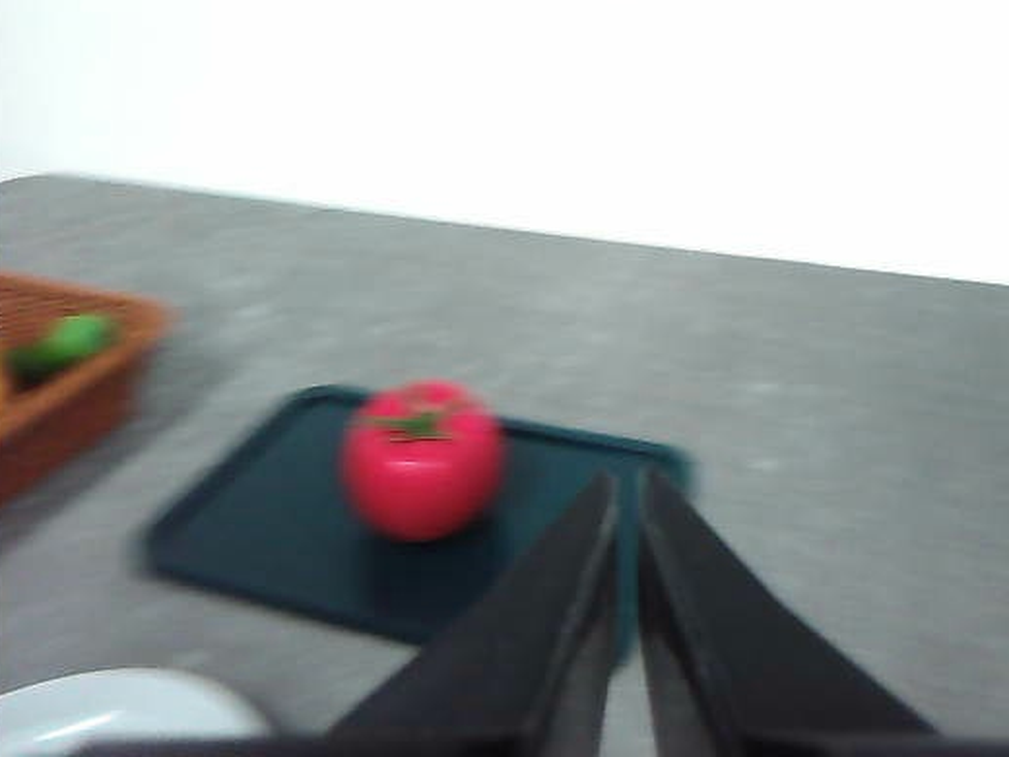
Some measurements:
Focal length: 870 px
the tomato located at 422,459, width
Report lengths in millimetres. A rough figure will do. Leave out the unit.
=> 83
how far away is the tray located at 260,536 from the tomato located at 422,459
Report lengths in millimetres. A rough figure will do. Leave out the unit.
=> 108
